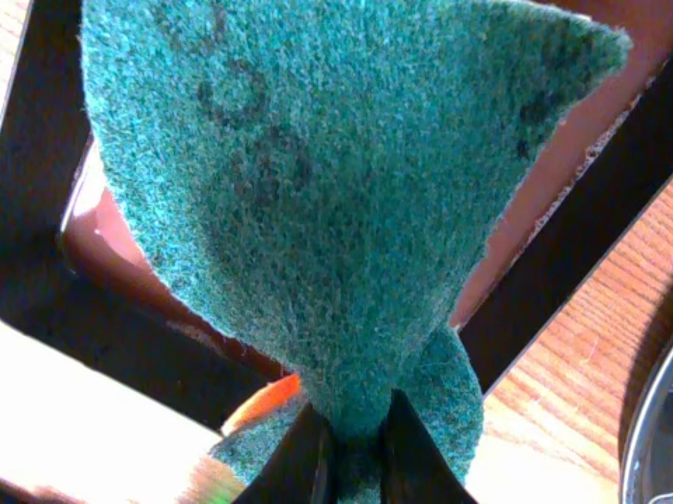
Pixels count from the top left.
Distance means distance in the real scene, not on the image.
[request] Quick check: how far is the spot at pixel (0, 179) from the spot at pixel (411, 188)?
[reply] 16.5 centimeters.
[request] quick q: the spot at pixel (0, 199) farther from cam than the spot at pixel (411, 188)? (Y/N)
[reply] Y.
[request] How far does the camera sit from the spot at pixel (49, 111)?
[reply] 16.9 centimeters.
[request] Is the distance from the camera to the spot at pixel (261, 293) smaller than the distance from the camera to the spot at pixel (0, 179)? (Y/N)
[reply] Y.
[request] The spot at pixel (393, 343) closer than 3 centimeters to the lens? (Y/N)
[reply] N.
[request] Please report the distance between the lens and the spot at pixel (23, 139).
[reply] 16.6 centimeters.
